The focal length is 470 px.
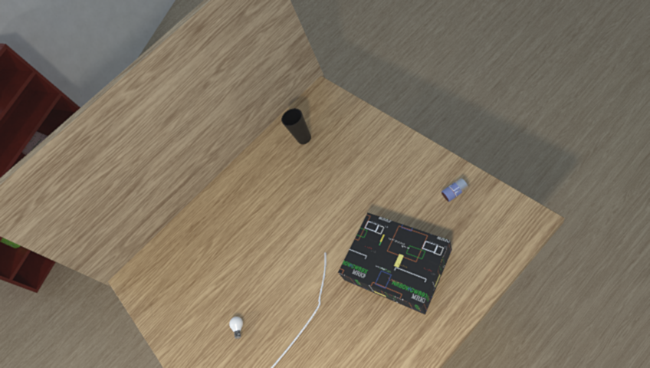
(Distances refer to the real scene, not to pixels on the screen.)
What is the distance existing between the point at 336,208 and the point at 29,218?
0.77 metres

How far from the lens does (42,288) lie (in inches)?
91.93

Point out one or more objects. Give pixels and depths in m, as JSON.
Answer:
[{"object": "bulb", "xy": [236, 326], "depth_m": 1.182}, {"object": "box", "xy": [396, 261], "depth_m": 1.103}, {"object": "cup", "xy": [298, 128], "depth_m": 1.372}]

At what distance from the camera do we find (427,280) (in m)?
1.06

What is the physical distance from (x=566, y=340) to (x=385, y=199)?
82.4 centimetres

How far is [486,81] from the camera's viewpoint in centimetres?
213.2

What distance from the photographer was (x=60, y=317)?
7.250ft

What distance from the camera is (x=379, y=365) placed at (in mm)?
1058

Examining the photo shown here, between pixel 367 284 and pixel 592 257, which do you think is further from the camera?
pixel 592 257

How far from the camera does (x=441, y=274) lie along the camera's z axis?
3.641 feet

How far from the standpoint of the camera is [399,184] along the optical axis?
1.27 m

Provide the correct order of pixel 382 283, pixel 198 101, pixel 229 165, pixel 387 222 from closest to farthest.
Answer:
1. pixel 382 283
2. pixel 387 222
3. pixel 198 101
4. pixel 229 165

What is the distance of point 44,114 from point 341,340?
190.8 centimetres

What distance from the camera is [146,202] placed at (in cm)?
135.9

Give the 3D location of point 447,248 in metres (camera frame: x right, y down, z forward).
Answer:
(0.286, 0.151, 1.089)

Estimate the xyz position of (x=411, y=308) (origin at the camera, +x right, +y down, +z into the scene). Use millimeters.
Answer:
(203, 293, 1095)

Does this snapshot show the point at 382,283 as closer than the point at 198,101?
Yes

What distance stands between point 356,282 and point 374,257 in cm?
7.6
